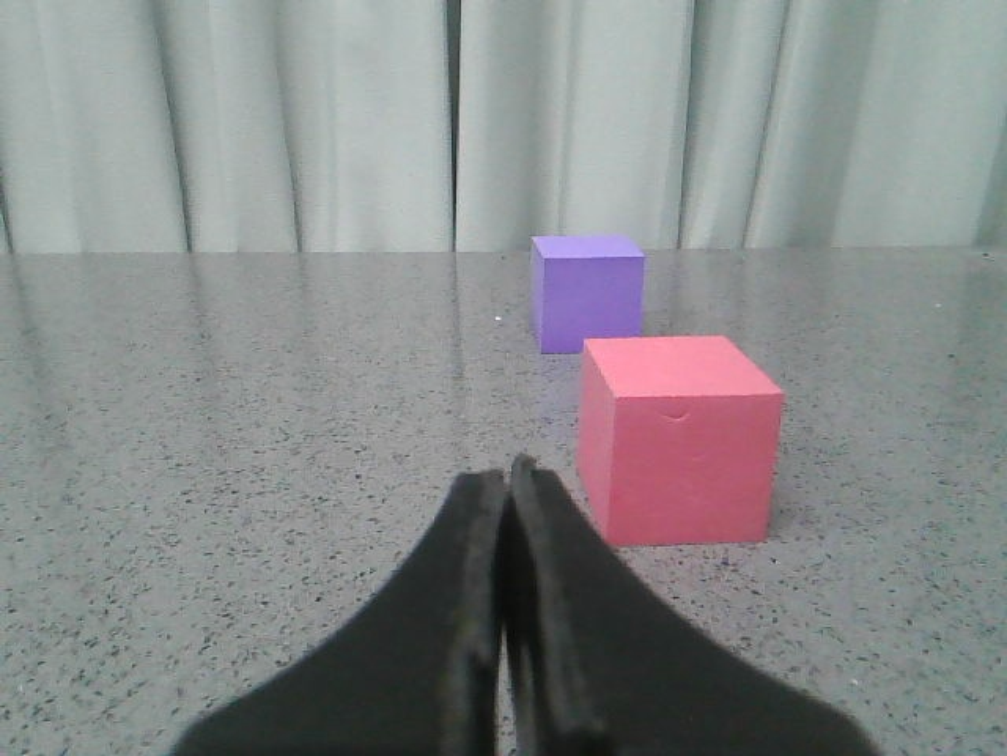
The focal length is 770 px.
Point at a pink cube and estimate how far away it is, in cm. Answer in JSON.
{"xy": [680, 413], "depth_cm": 26.7}
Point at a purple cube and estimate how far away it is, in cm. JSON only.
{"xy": [586, 276], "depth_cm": 45.4}
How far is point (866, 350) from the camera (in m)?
0.48
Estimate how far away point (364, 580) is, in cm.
26.5
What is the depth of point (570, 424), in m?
0.38
